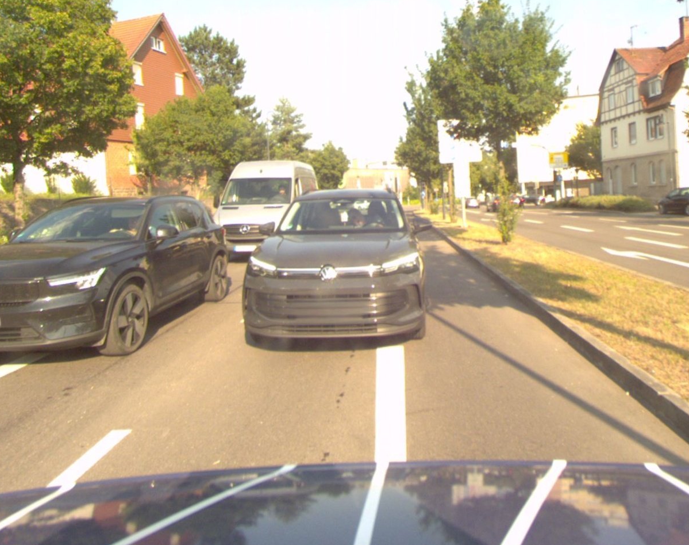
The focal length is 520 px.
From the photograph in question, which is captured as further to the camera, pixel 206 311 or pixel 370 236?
pixel 206 311

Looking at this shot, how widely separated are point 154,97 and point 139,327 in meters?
34.2

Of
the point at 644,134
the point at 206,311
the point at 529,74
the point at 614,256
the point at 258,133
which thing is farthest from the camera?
the point at 258,133

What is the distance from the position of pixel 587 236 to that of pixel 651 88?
2316 cm

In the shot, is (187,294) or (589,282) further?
(589,282)

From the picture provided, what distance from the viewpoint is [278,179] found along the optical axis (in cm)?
1351

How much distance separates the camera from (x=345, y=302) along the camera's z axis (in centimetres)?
471

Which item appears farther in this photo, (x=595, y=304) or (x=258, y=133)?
(x=258, y=133)

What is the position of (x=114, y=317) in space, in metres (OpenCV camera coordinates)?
(-2.16, 0.39, 5.26)

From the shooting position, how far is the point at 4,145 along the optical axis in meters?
15.3

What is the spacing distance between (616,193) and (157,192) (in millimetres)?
34472

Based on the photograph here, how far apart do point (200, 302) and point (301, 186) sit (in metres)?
7.05

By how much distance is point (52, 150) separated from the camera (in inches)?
718

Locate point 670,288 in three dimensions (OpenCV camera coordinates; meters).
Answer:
(5.25, 0.24, 8.11)

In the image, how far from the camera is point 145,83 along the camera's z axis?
115 feet

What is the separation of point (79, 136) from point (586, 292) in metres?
16.9

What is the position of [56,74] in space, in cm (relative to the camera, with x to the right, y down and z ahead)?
(-824, -574, 1514)

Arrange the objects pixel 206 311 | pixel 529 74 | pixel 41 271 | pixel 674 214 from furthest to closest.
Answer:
pixel 674 214, pixel 529 74, pixel 206 311, pixel 41 271

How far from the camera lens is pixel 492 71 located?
10.8 m

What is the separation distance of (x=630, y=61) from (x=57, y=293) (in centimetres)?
4058

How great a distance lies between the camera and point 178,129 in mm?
24561

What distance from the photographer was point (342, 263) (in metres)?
5.03

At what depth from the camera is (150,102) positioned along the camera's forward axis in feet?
116
